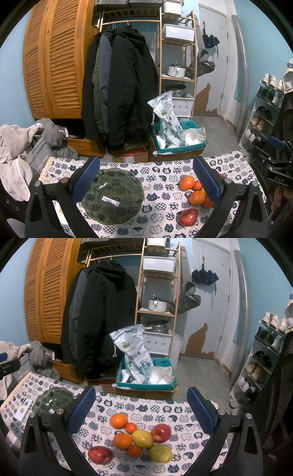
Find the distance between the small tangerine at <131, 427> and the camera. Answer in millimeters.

337 mm

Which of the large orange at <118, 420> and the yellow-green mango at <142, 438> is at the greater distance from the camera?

The large orange

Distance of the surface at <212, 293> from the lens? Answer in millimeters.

1207 mm

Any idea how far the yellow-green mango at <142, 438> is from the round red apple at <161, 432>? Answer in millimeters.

65 mm

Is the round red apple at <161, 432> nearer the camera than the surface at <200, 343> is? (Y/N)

Y

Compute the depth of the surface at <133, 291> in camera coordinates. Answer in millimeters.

860 mm

